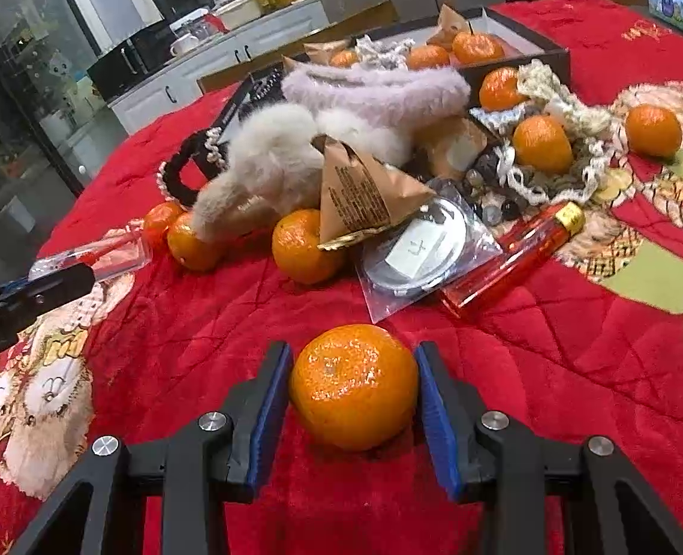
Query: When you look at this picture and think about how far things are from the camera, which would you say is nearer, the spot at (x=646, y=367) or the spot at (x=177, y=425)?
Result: the spot at (x=646, y=367)
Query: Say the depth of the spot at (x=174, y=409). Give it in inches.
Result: Around 6.5 inches.
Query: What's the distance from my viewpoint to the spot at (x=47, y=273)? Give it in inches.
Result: Its depth is about 6.2 inches.
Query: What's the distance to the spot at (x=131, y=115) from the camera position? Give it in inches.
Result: 67.4 inches.
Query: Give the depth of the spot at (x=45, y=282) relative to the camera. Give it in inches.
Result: The camera is 5.9 inches from the spot at (x=45, y=282).
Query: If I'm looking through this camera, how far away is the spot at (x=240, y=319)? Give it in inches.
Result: Approximately 7.6 inches.
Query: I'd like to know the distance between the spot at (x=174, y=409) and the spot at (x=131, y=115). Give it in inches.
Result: Approximately 84.5 inches.
